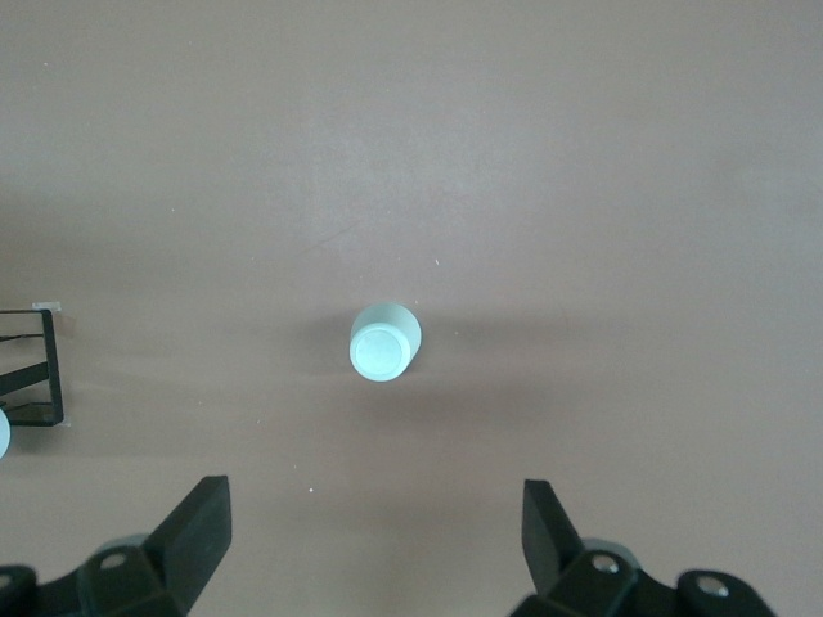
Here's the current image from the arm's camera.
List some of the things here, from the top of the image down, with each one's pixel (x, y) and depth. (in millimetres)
1. light blue cup: [385, 338]; 460 mm
2. black metal rack: [50, 413]; 555 mm

